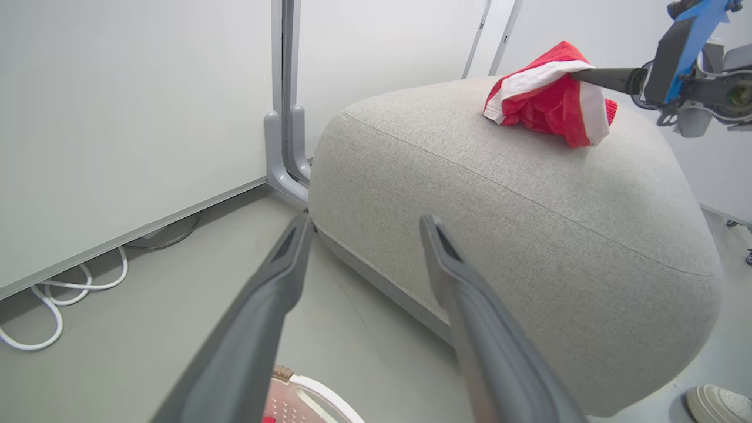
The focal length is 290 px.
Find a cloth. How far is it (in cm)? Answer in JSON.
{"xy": [539, 98], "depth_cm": 36.0}
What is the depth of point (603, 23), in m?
1.029
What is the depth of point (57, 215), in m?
0.400
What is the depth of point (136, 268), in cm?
53.8
